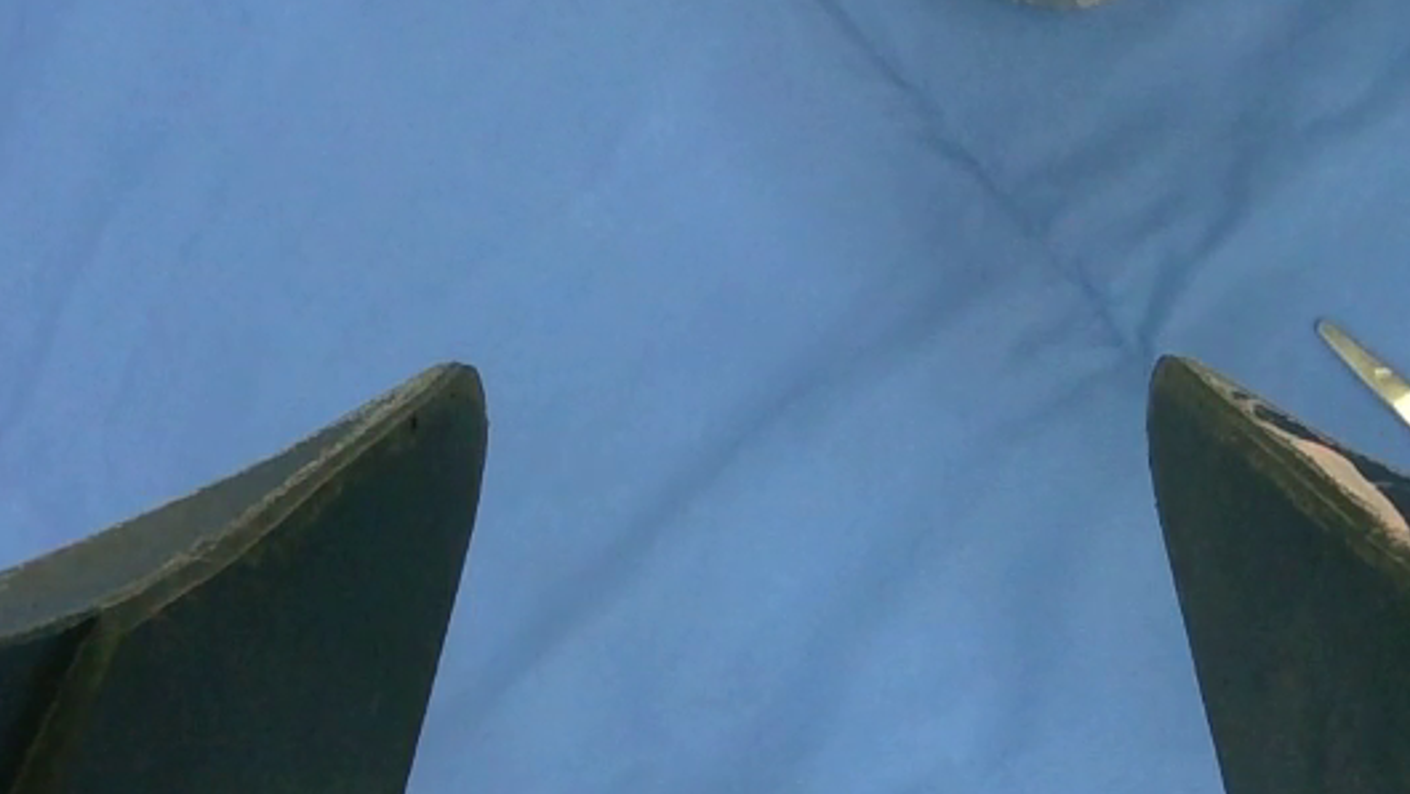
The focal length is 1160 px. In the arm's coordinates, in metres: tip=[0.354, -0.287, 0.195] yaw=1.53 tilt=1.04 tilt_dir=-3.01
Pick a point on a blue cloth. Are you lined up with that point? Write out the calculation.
Blue cloth: pixel (411, 38)
Where the gripper would land if lowered vertically: (991, 389)
Error right in the image ~ -0.186 m
Error up in the image ~ 0.115 m
Image right, in the arm's axes = (cos(yaw), sin(yaw)) = (cos(1.53), sin(1.53)) = (0.041, 0.999)
Image up, in the arm's axes = (-sin(yaw), cos(yaw)) = (-0.999, 0.041)
Move = error right * image right + error up * image up = -0.186 * (0.041, 0.999) + 0.115 * (-0.999, 0.041) = (-0.123, -0.181) m
New position = tip + move = (0.354, -0.287) + (-0.123, -0.181) = (0.231, -0.468) m
Length of the move = sqrt((-0.123)**2 + (-0.181)**2) = 0.219 m
Lined up (within 0.02 m)? 0.219 >= 0.02, so no
